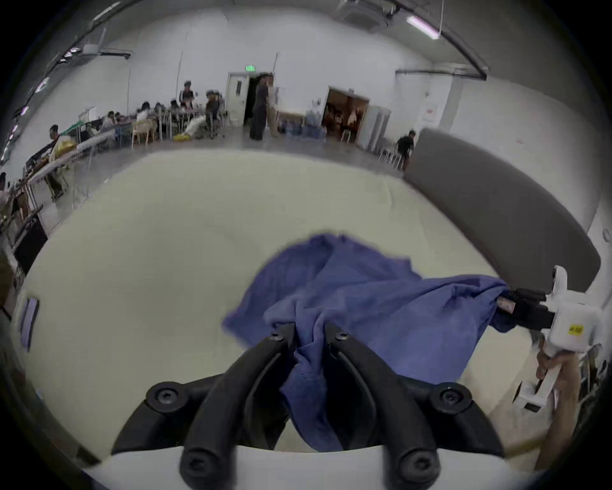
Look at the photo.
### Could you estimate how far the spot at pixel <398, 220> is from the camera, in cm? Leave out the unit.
68.4

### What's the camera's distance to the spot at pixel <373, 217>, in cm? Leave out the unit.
64.6

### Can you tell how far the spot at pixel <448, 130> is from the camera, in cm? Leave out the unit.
482.4

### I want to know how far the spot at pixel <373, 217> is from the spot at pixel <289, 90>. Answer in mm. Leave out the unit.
6649

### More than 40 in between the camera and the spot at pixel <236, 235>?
No.

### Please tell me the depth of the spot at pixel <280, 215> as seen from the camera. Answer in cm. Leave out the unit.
53.3

